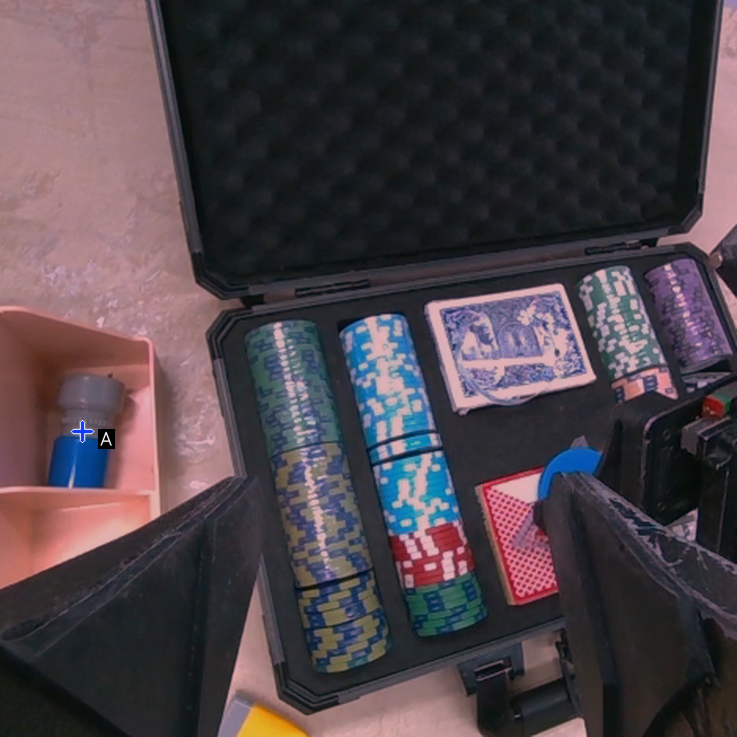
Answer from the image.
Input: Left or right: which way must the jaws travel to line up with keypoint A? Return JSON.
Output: {"result": "left"}
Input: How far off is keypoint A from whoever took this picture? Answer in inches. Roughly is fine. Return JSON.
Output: {"result_in": 14}
